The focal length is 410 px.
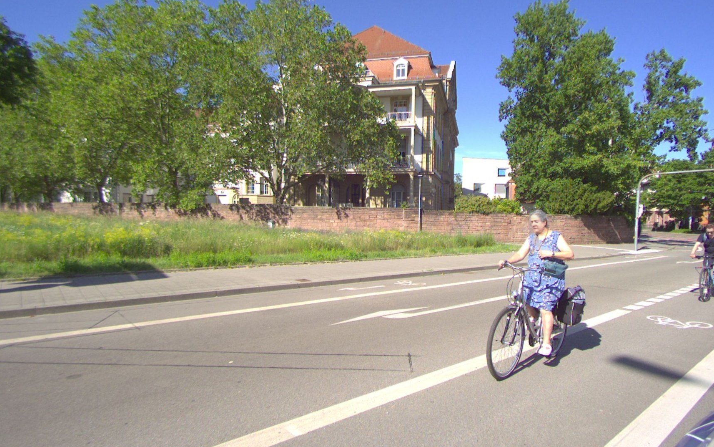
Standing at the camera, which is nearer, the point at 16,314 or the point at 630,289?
the point at 16,314

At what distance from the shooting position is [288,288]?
9.80 meters

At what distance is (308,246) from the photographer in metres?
15.8

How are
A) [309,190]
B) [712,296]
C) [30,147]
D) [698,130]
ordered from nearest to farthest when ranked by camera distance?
[712,296]
[698,130]
[30,147]
[309,190]

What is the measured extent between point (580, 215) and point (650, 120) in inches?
401

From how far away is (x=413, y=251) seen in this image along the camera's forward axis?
57.1ft

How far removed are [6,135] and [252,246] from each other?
44574 mm

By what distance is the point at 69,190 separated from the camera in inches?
2592

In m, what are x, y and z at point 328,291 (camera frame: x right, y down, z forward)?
(-0.65, 1.50, 9.43)

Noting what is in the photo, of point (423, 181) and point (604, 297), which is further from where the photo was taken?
point (423, 181)

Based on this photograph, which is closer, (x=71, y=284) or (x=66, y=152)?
(x=71, y=284)

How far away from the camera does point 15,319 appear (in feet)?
21.4

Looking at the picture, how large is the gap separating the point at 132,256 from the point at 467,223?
2368 cm

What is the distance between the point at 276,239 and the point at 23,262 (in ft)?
25.4

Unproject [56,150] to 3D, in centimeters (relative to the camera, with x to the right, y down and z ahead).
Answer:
(-2457, -577, 3460)

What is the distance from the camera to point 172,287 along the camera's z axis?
8.85m

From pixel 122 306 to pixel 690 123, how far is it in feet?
122

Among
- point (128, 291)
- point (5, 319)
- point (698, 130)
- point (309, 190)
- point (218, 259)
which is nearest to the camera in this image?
point (5, 319)

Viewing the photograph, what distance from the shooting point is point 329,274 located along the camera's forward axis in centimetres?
1127

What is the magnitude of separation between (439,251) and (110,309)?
13.5 m

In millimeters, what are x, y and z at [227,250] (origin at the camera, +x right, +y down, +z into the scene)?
(-4008, 803, 12966)

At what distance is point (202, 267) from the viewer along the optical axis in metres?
11.5

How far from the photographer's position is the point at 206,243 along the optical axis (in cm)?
1342
